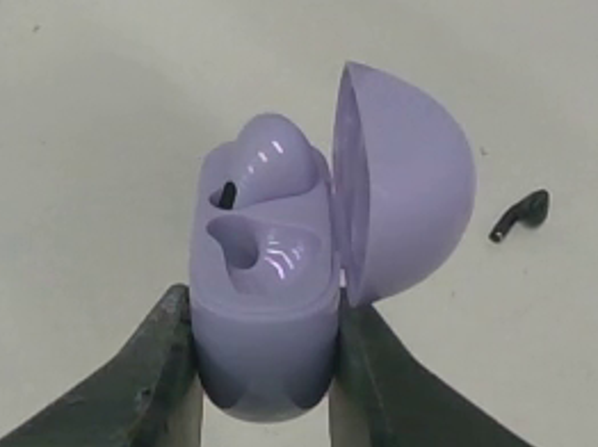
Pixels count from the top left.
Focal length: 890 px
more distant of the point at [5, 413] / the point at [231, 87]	the point at [231, 87]
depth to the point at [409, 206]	112 millimeters
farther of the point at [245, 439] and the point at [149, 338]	the point at [245, 439]
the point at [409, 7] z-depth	506 millimeters
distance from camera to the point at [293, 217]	127 millimeters
